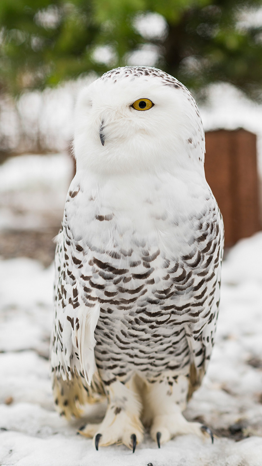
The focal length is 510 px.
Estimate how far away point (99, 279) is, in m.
0.713
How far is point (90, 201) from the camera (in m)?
0.706
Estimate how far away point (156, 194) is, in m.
0.690
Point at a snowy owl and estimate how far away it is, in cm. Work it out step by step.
Location: (137, 259)
Opposite edges: (131, 447), (143, 66)
Size in the image = √((143 − 131)² + (447 − 66)²) = 381 px
Real size ≈ 53.0 cm
Depth = focal length × real size ÷ size in the image = 510 × 53.0 ÷ 381 = 70.9 cm
